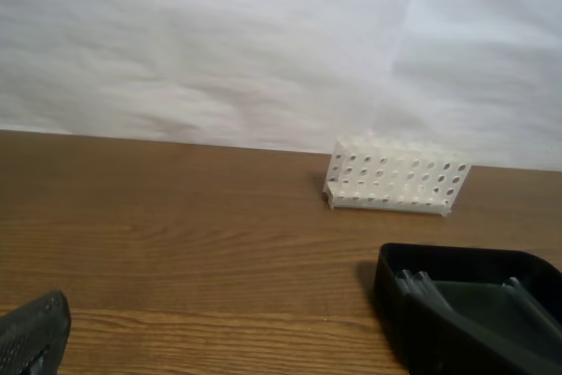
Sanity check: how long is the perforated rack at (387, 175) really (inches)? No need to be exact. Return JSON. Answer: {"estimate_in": 7}
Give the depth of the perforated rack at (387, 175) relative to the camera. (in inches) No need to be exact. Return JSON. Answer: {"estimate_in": 18}
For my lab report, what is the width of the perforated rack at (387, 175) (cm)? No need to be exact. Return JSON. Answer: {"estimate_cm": 10}
